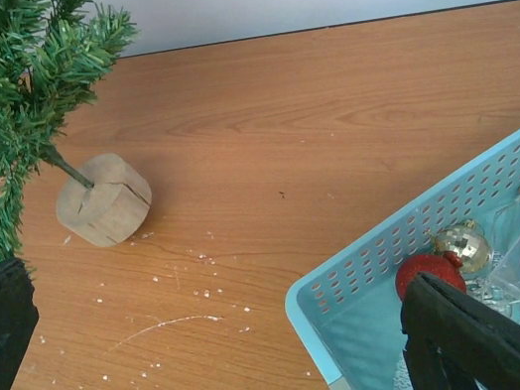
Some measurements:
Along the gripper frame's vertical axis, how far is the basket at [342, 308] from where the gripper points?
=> down: 198 mm
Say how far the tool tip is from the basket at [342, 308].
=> approximately 275 mm
